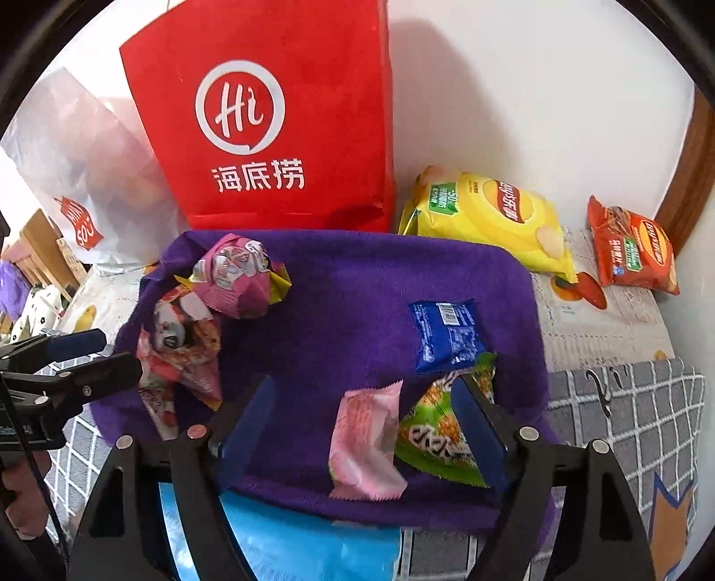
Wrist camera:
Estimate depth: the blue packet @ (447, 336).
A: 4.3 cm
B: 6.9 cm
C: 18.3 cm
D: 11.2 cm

C

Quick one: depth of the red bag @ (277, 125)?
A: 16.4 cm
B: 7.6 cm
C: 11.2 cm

A

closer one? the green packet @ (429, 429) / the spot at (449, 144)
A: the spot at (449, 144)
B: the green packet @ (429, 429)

B

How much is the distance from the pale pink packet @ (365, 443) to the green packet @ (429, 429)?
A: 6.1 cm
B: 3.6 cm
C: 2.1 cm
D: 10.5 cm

B

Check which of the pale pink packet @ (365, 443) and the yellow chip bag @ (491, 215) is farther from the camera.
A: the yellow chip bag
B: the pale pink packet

A

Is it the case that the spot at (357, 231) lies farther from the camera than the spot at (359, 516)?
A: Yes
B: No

A

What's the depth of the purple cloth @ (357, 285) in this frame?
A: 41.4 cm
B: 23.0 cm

B

